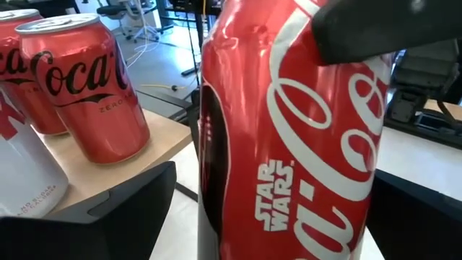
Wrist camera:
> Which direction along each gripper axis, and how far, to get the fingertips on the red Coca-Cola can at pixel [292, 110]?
right by 5 mm / up by 40 mm / back by 39 mm
